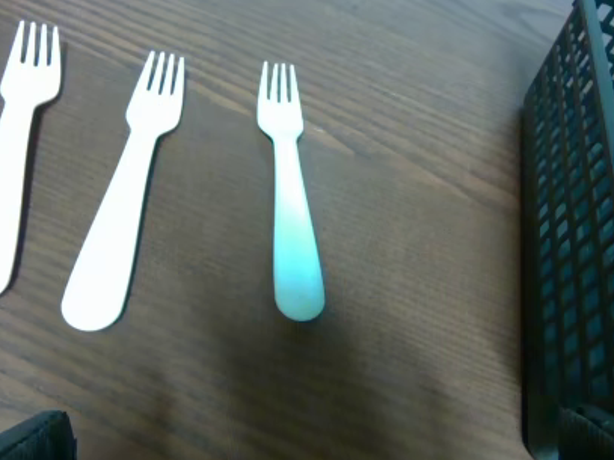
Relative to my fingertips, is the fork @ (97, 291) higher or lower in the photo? The fork @ (97, 291) is higher in the photo.
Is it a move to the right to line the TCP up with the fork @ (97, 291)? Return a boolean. False
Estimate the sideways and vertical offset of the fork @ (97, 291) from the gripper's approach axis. Aligning the claw with the fork @ (97, 291) in the end effector's frame takes 9.3 centimeters left and 2.8 centimeters down.
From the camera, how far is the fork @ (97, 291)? The distance from the camera to the fork @ (97, 291) is 19.9 centimeters.
